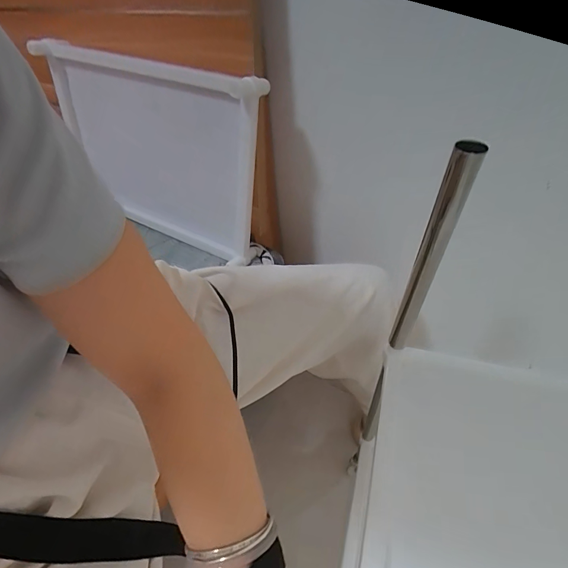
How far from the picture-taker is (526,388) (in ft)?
1.352

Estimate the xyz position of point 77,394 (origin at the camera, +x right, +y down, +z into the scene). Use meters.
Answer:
(-0.179, 0.096, 0.298)

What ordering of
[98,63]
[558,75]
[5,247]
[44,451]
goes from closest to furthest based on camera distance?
[5,247] → [558,75] → [44,451] → [98,63]

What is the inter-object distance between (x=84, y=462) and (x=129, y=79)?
0.568 m

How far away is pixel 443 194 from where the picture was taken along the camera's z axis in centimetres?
27.7

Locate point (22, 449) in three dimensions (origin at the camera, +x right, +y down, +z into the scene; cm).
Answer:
(-20.9, 13.2, 27.2)

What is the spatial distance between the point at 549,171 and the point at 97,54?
0.671 m

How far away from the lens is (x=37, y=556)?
10.62 inches

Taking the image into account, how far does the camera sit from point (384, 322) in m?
0.485

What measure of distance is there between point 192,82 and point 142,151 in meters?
0.181

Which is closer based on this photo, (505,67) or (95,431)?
(505,67)

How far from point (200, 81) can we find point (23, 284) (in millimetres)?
445

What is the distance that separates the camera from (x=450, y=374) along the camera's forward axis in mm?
441

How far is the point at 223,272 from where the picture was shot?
1.553 ft

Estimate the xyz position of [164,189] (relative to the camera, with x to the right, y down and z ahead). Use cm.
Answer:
(-23.0, -18.2, 66.3)

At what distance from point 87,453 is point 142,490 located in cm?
7.5

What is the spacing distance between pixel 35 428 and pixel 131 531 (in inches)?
5.46

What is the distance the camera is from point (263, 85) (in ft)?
1.601

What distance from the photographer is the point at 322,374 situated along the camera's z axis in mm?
639

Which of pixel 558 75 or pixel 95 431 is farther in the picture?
pixel 95 431

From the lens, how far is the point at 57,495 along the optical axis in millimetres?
281

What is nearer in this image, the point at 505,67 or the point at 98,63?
the point at 505,67

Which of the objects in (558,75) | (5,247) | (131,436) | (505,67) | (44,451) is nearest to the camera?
(5,247)
